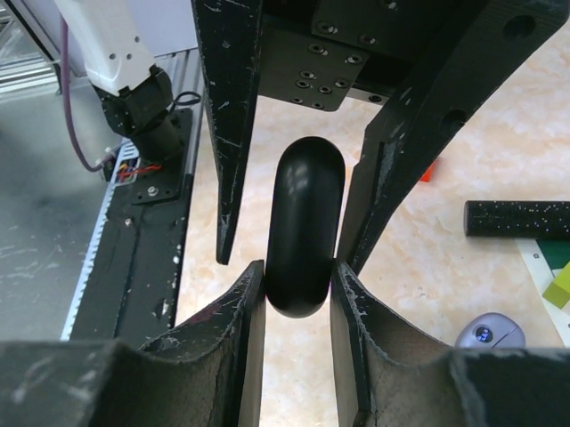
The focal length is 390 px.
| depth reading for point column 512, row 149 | 0.46 metres |
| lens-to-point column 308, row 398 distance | 0.35 metres |
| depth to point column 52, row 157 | 0.66 metres |
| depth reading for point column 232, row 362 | 0.07 metres |
